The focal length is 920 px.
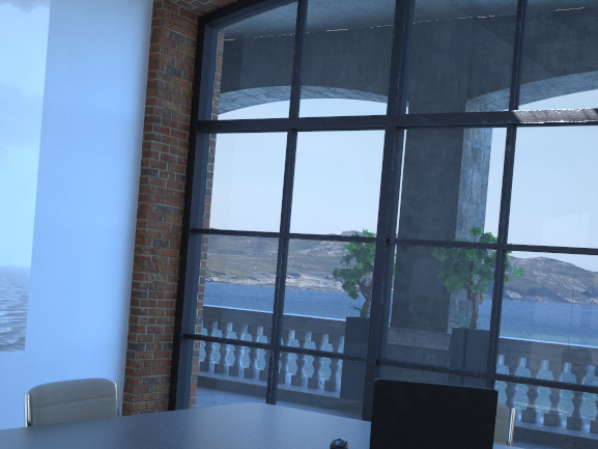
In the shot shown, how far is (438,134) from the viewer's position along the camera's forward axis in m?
6.20

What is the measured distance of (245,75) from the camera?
720 centimetres

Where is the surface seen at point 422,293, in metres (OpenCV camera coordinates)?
(0.83, 0.47, 6.15)

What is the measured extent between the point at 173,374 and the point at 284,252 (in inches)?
54.3

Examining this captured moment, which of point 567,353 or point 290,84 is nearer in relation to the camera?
point 567,353

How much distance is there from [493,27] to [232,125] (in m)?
2.15

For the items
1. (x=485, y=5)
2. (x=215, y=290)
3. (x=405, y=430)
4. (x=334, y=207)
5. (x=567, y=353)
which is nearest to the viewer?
(x=405, y=430)

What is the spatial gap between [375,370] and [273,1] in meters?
2.88

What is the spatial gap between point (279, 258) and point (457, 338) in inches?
60.4

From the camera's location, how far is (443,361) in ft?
19.7

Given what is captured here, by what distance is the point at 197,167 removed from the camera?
24.1 feet

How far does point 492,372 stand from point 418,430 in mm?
3067

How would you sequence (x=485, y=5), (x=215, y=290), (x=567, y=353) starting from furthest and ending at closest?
1. (x=215, y=290)
2. (x=485, y=5)
3. (x=567, y=353)

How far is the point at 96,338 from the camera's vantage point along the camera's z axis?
6751 mm

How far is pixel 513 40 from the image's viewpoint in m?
5.96

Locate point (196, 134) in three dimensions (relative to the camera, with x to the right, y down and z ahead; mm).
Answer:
(-799, -699, 7318)

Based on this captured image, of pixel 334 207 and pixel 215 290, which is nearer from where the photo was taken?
pixel 334 207

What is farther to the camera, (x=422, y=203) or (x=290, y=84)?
(x=290, y=84)

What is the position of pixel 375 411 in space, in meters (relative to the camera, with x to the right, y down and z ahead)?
(0.24, 0.59, 2.87)

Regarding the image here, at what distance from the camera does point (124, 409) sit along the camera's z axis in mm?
6953

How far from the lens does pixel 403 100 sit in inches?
251

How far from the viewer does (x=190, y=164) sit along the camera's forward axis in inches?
288

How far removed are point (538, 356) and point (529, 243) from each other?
72 centimetres
